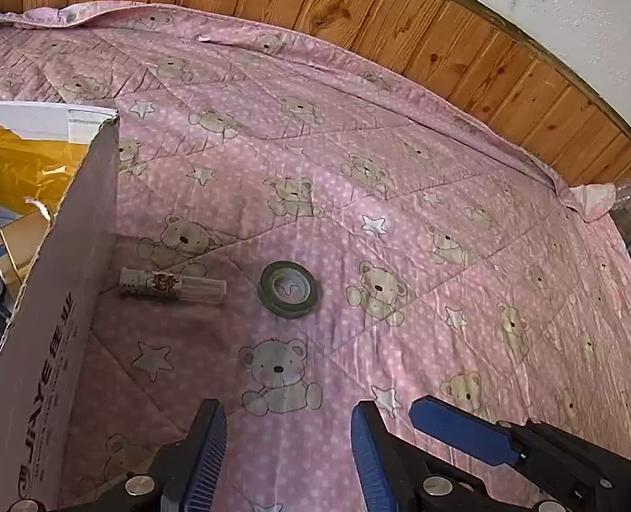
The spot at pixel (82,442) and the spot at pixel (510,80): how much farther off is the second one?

I'd say 387 mm.

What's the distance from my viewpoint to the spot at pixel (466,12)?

Roughly 498 mm from the viewpoint.

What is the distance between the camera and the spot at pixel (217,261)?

Depth: 316 mm.

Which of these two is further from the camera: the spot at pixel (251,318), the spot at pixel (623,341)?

The more distant is the spot at pixel (623,341).

